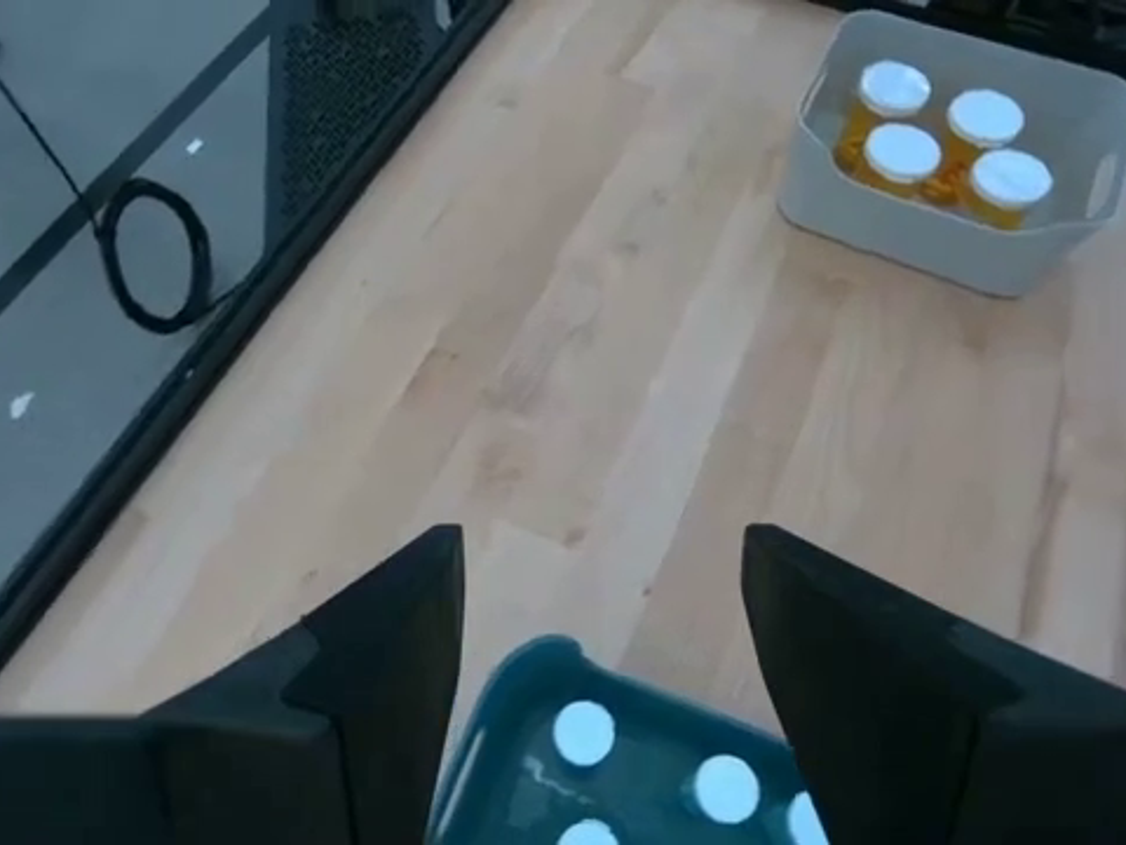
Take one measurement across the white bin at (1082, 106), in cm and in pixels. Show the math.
True size ≈ 19.8 cm
Opposite edges: (800, 116), (1117, 202)
Size in pixels = √((1117 − 800)² + (202 − 116)²) = 328 px
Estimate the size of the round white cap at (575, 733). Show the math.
True size ≈ 2.5 cm
Opposite edges: (554, 733), (613, 733)
Size in pixels = 613 − 554 = 59 px
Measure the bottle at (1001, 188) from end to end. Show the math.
True size ≈ 5.3 cm
Opposite edges: (977, 217), (1030, 155)
Size in pixels = √((1030 − 977)² + (217 − 155)²) = 82 px
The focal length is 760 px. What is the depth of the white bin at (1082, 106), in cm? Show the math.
Depth = focal length × true size / size in pixels = 760 × 19.8 / 328 = 45.9 cm
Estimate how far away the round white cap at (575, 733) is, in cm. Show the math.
Depth = focal length × true size / size in pixels = 760 × 2.5 / 59 = 32.2 cm
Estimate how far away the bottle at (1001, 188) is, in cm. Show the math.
Depth = focal length × true size / size in pixels = 760 × 5.3 / 82 = 49.1 cm
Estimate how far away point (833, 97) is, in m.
0.527
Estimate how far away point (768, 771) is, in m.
0.346
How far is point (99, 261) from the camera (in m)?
1.588
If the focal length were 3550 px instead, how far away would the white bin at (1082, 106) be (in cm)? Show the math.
Depth = focal length × true size / size in pixels = 3550 × 19.8 / 328 = 214.3 cm
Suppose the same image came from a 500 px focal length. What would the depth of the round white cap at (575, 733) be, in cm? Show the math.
Depth = focal length × true size / size in pixels = 500 × 2.5 / 59 = 21.2 cm
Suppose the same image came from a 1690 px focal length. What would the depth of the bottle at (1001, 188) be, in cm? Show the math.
Depth = focal length × true size / size in pixels = 1690 × 5.3 / 82 = 109.2 cm
